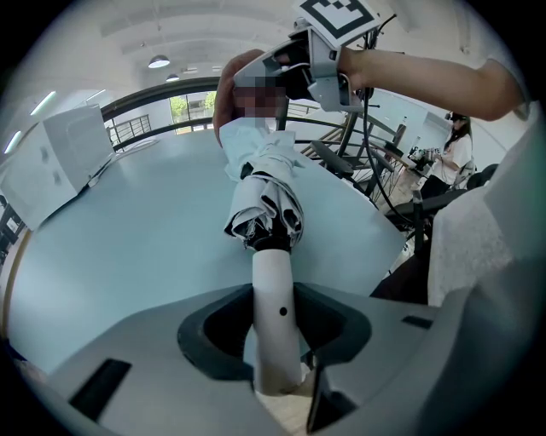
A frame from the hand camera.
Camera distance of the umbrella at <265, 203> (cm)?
10.0 cm
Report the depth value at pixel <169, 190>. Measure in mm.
183 mm
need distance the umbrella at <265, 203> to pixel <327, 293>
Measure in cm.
7.8 cm
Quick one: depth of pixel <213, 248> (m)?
0.126 m
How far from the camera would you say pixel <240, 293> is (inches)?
3.1 in
